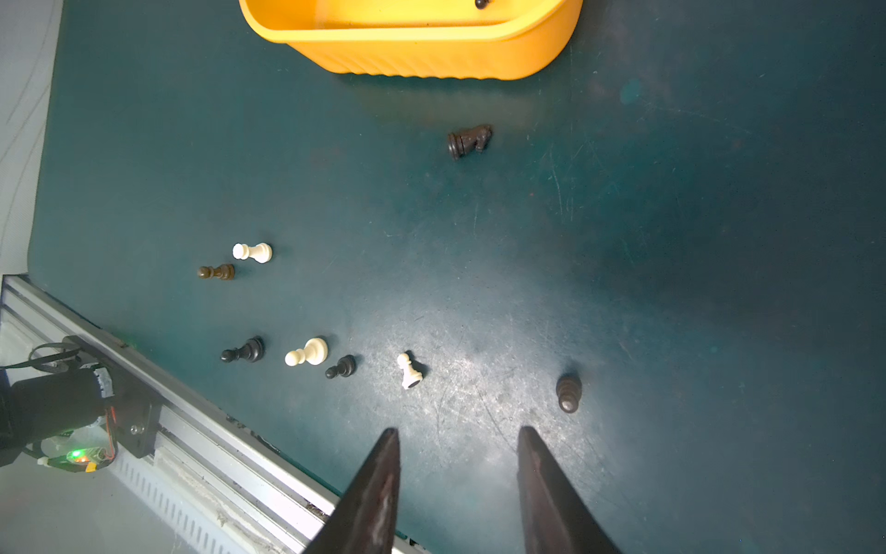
When packing items in order from the camera's right side to its left side, would the gripper be packed after the brown pawn?
Answer:
Yes
If the brown pawn switched sides relative to the gripper, would it end up on the camera's right?
Answer:
No
